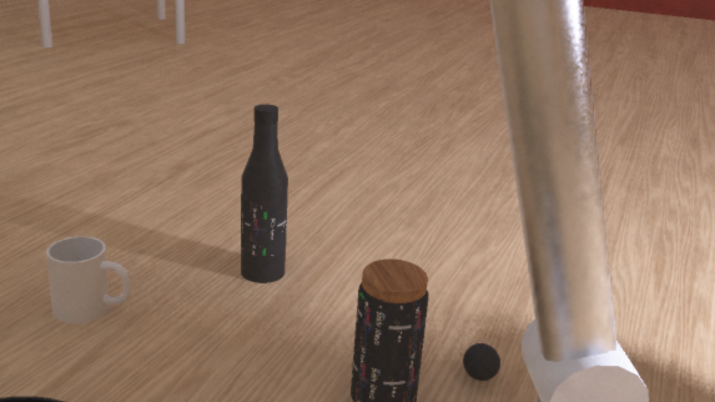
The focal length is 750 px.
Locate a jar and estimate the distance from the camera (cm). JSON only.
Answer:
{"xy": [389, 337], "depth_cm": 72.2}

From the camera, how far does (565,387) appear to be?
61.9cm

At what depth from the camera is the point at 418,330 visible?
0.732 m

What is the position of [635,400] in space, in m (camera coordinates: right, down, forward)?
(0.223, 0.160, 0.627)

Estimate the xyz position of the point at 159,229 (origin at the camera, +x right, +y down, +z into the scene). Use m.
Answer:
(-0.295, 0.042, 1.107)

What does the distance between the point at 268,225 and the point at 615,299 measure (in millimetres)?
467

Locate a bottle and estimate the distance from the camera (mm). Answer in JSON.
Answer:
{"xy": [263, 202], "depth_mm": 941}

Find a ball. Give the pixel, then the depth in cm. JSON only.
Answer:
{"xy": [482, 362], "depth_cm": 81.4}

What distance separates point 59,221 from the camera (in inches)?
43.55

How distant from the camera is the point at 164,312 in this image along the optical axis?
0.908m

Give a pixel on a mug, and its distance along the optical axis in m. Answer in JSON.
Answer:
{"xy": [82, 280], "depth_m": 0.853}

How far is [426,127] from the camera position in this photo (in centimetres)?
162.5

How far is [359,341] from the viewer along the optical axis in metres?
0.744

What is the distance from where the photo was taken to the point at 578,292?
1.963 feet

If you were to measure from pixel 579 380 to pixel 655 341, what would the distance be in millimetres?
366

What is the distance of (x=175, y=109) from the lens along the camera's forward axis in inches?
64.37
